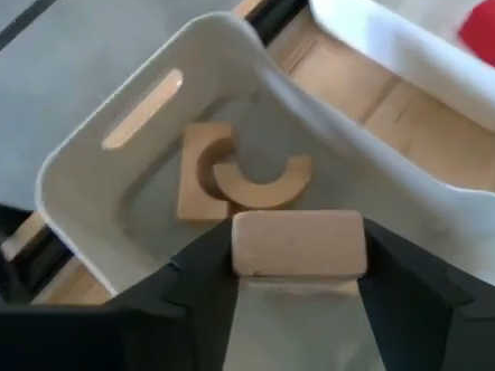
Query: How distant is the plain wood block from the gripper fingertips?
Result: 0.023m
